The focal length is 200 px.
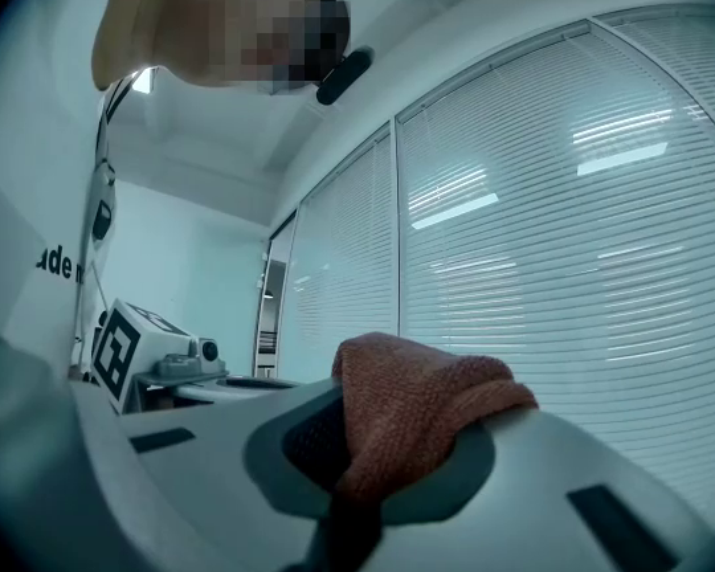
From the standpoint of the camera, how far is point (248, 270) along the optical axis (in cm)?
217.8

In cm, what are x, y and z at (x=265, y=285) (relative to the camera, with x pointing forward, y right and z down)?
(228.9, -109.2, -0.3)

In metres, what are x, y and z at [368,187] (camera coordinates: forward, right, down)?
(0.946, 0.051, -0.500)

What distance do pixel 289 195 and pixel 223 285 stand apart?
1206mm

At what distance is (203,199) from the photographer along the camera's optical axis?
192.8cm

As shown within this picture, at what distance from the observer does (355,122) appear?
118.6cm

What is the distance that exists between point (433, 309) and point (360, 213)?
605 mm

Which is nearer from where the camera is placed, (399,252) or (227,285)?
(399,252)

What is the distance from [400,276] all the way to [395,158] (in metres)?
0.554

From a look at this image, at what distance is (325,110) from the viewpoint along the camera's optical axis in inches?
64.12

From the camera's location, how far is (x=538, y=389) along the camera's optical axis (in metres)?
0.320

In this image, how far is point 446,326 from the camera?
1.735ft

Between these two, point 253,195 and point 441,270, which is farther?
point 253,195

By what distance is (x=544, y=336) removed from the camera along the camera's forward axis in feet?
1.093

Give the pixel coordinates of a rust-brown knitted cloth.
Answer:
(408, 400)

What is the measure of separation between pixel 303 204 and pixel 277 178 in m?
1.445

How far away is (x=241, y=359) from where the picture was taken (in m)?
1.962

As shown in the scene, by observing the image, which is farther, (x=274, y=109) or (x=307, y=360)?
(x=274, y=109)
